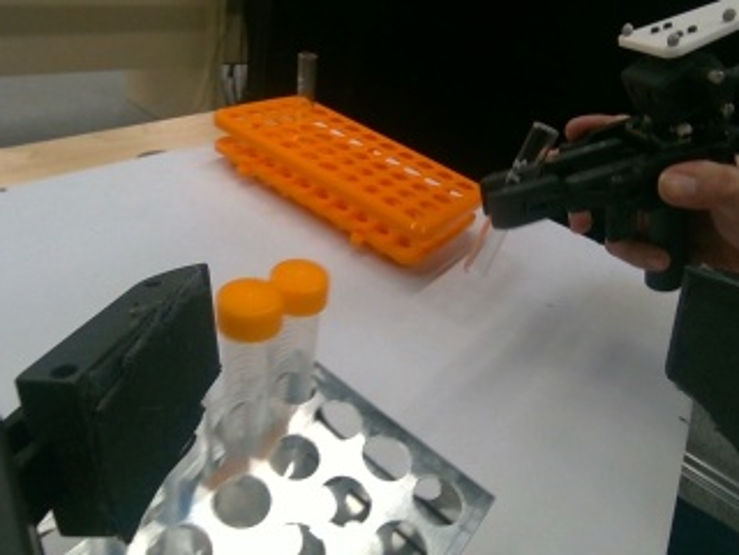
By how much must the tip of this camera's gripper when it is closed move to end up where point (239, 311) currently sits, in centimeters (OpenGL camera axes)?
(-5.4, -0.8, -4.3)

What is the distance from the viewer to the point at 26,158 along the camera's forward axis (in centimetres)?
46.9

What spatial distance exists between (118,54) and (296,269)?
1718mm

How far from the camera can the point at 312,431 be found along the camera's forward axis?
7.50 inches

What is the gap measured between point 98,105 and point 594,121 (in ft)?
7.357

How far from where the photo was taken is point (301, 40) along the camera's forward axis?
55.80 inches

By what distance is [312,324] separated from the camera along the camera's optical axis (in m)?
0.182

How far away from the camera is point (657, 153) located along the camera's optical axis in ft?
0.893

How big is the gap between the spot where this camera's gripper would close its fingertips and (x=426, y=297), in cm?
28.4

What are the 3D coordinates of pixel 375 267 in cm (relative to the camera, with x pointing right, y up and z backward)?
(0.5, 0.8, -41.0)

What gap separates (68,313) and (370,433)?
21.7 cm

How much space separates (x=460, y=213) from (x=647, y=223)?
0.154 meters

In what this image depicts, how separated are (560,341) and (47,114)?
7.148 ft

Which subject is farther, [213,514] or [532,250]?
[532,250]

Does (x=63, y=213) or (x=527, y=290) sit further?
(x=527, y=290)

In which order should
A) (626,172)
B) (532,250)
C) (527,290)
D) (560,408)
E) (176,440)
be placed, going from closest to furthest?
1. (176,440)
2. (626,172)
3. (560,408)
4. (527,290)
5. (532,250)

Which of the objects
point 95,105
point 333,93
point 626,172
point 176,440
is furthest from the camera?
point 95,105

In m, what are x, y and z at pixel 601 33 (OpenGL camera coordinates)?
(0.423, 0.444, -0.890)

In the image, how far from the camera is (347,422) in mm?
197

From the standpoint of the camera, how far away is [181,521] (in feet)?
0.509

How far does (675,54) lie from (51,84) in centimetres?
244.9

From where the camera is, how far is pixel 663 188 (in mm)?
260

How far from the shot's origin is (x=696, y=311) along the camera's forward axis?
84 millimetres

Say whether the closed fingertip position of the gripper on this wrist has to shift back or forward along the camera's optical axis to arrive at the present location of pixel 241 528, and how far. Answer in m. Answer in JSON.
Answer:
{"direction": "forward", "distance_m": 0.046}

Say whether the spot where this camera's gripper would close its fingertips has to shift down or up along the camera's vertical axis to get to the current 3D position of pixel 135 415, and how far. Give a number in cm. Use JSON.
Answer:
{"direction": "down", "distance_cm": 1.7}

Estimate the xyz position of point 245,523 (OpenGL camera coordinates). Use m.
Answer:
(-0.039, -0.077, -0.158)
